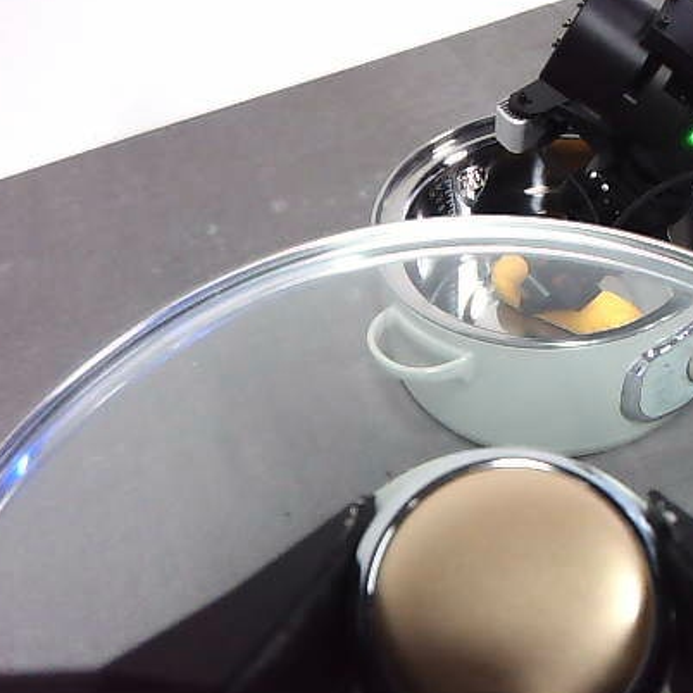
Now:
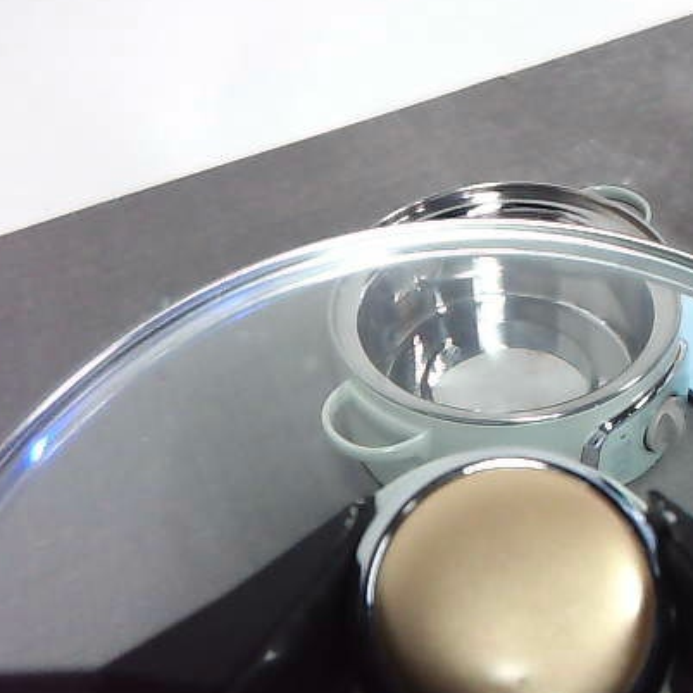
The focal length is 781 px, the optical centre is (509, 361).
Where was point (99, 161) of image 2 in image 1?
[145, 88]
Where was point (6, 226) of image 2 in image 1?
[55, 153]
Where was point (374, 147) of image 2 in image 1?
[418, 77]
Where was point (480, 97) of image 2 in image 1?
[525, 26]
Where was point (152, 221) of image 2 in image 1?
[198, 150]
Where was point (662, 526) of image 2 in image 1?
on the gripper
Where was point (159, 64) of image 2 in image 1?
out of view
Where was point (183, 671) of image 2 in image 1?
on the gripper
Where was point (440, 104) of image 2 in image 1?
[485, 33]
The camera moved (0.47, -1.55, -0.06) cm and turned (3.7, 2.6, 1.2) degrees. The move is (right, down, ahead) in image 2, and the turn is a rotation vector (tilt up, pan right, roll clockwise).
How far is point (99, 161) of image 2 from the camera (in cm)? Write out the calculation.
Match in image 1: (145, 88)
Lens distortion: small
With the camera's turn undone = (145, 88) rotated by (-3.7, -2.6, -1.2) degrees = (104, 146)
Shift in y = 146 - 161 = -15 px
Pixels from centre = 146 - 361 = -215 px
Depth = (focal length * move down - pixels from centre * move ahead) / shift = (781 * (-1.55) - (-215) * (-0.06)) / (-15) = (-1210.55 - 12.9) / (-15) = -1223.45 / (-15) = 81.6 cm
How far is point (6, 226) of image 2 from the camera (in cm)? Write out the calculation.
Match in image 1: (55, 153)
Lens distortion: small
With the camera's turn undone = (55, 153) rotated by (-3.7, -2.6, -1.2) degrees = (10, 211)
Shift in y = 211 - 226 = -15 px
Pixels from centre = 211 - 361 = -150 px
Depth = (focal length * move down - pixels from centre * move ahead) / shift = (781 * (-1.55) - (-150) * (-0.06)) / (-15) = (-1210.55 - 9) / (-15) = -1219.55 / (-15) = 81.3 cm
